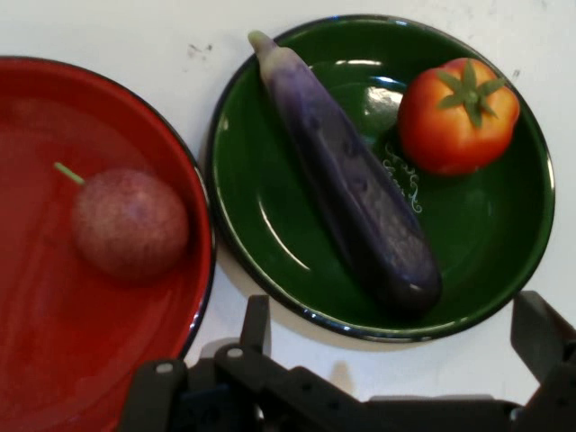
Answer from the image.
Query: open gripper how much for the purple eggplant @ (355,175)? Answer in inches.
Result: About 1.8in, judging by the image.
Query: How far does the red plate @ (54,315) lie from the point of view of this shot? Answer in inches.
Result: About 12.6in.
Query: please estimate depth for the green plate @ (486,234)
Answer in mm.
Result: I'd say 366mm.
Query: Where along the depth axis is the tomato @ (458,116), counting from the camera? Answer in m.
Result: 0.325m.
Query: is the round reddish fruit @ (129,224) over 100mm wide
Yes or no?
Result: No.
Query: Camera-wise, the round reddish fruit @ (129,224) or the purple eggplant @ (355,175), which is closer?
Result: That would be the round reddish fruit.
